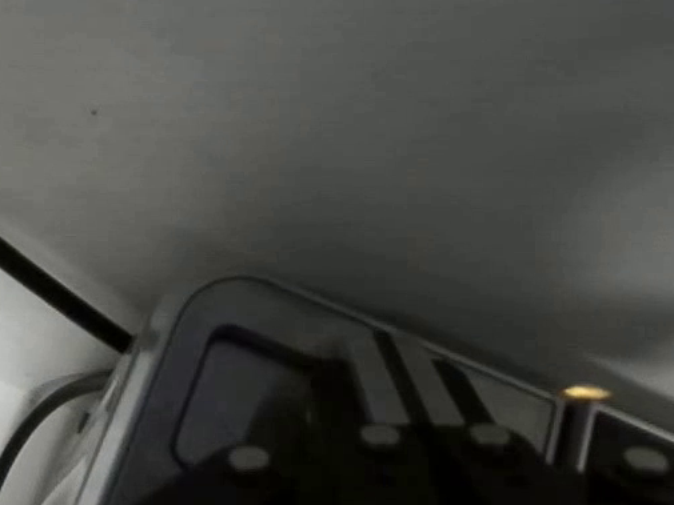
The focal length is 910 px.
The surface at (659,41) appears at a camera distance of 0.114 meters.
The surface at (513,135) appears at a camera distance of 0.138 meters.
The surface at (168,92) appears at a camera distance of 0.151 meters.
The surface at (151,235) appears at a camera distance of 0.207 meters.
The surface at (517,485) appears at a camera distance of 0.121 meters.
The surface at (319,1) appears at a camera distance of 0.122 meters.
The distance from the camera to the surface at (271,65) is 0.137 meters.
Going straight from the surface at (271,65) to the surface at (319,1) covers 0.017 meters.
